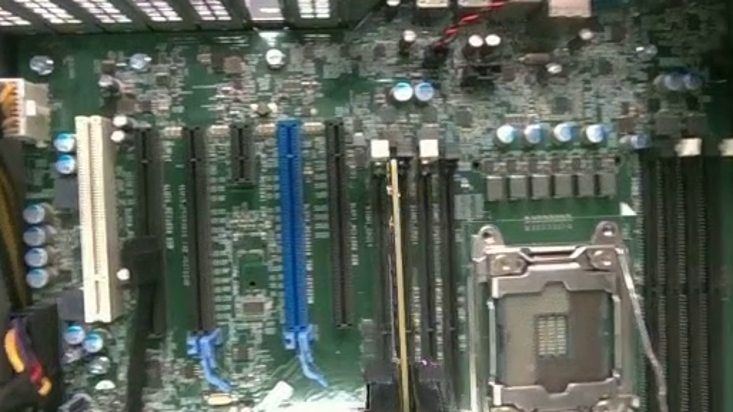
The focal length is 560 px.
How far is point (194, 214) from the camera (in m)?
0.243
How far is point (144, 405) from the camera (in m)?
0.248
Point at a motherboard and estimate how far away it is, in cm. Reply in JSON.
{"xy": [278, 218], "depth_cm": 25.1}
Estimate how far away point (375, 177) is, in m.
0.253
